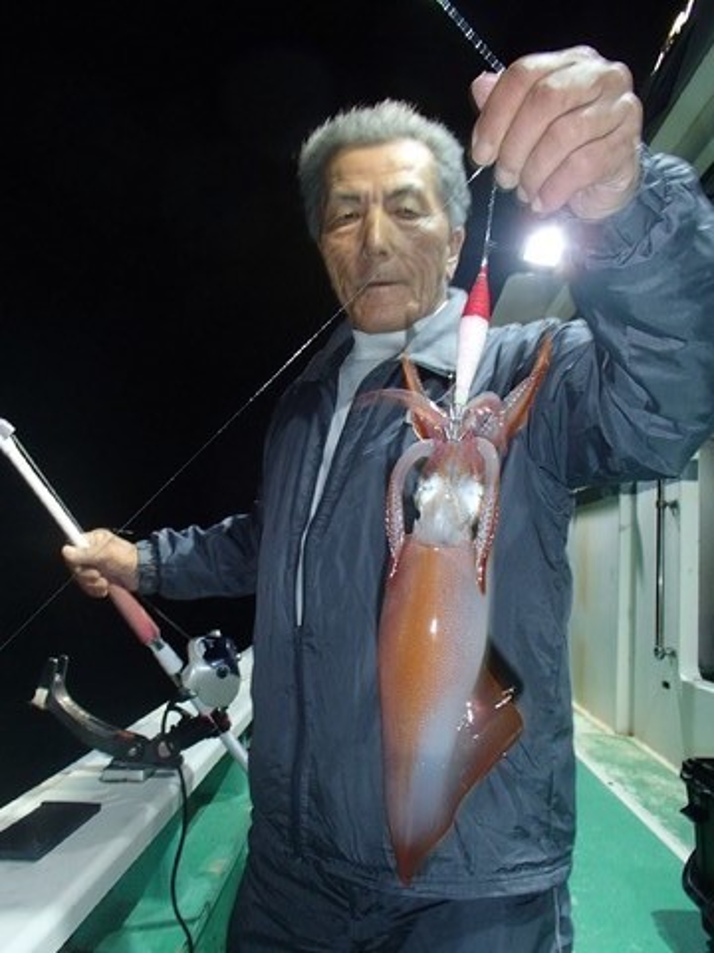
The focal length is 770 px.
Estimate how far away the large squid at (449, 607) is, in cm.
47.5
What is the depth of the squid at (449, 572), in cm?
47.5
